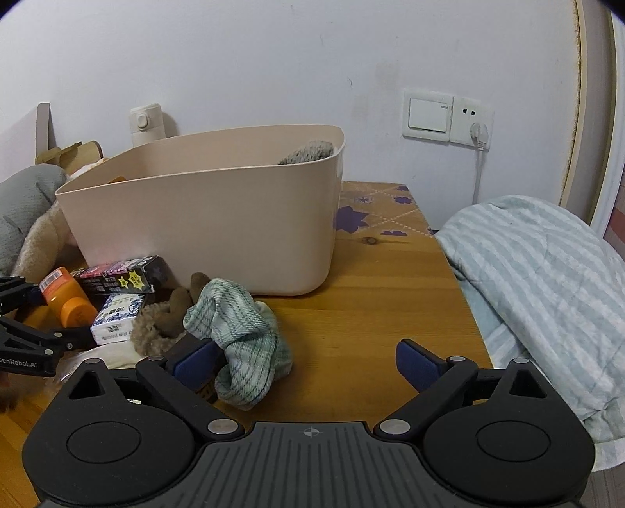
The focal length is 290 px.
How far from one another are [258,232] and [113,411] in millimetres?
161

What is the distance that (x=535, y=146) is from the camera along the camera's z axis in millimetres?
404

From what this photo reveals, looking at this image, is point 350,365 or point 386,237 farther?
point 386,237

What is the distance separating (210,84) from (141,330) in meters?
0.437

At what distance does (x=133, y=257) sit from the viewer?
22.8 cm

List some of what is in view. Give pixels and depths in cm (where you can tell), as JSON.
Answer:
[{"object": "plugged cord", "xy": [479, 136]}, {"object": "striped blanket", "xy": [547, 285], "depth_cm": 23.8}, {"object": "bottle", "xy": [66, 297], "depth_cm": 18.4}, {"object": "green plaid cloth", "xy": [241, 340], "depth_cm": 13.9}]

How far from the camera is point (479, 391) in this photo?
7.8cm

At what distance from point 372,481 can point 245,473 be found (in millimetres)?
23

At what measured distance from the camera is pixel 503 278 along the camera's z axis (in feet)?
0.867

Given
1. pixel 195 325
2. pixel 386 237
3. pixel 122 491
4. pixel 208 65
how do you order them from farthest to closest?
pixel 208 65 → pixel 386 237 → pixel 195 325 → pixel 122 491

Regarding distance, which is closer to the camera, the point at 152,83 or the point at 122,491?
the point at 122,491

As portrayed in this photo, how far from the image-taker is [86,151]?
0.422 metres

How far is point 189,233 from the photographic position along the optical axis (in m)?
0.204

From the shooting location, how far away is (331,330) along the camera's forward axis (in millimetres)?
222

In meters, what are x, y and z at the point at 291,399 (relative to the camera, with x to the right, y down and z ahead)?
(-0.012, 0.080, 0.174)

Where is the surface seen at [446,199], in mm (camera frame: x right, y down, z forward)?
(257, -142, 498)

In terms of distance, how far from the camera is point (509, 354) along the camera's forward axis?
248mm

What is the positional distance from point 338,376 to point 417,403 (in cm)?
12.7
